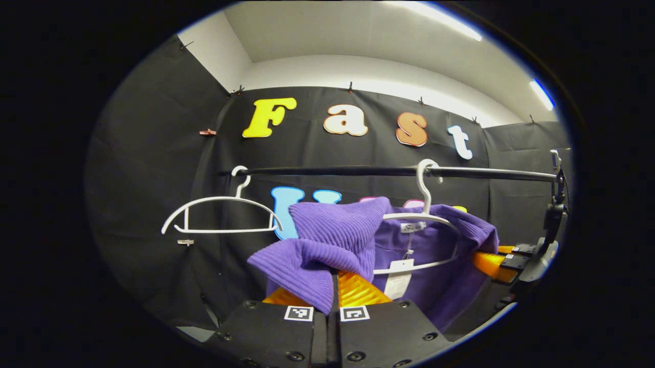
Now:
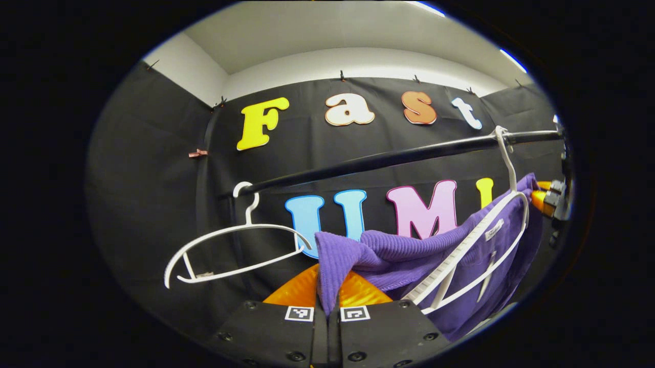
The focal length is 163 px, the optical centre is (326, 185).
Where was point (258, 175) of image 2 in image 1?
[254, 162]
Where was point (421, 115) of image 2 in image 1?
[412, 136]
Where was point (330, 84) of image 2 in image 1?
[337, 93]
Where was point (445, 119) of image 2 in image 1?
[435, 145]
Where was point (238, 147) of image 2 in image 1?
[244, 134]
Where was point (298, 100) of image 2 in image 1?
[305, 103]
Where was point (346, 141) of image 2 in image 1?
[336, 148]
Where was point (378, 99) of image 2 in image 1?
[376, 115]
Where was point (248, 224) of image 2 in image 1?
[237, 197]
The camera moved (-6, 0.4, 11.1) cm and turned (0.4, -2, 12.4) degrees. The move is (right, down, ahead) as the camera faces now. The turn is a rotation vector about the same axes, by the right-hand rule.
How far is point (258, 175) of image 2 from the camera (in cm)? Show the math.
Match in image 1: (254, 162)
Lens distortion: small
Corrected for the turn = (254, 162) rotated by (-0.4, 2, -12.4) degrees = (258, 179)
Shift in y = 179 - 175 = 4 px, too small to triangulate
Estimated depth ≈ 68.0 cm
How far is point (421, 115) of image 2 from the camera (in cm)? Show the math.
Match in image 1: (412, 136)
Lens distortion: too large to triangulate
Estimated depth ≈ 66.5 cm
